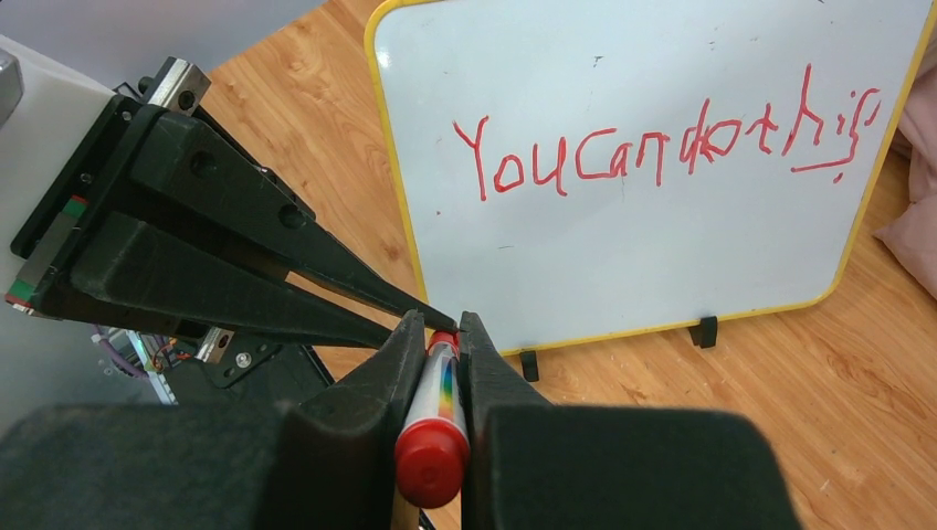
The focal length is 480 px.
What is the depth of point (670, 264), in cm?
37.2
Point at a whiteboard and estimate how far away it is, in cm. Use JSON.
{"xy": [687, 223], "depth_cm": 35.4}
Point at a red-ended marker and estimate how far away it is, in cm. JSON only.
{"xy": [431, 452], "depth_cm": 6.8}
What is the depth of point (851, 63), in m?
0.30
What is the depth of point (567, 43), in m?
0.28
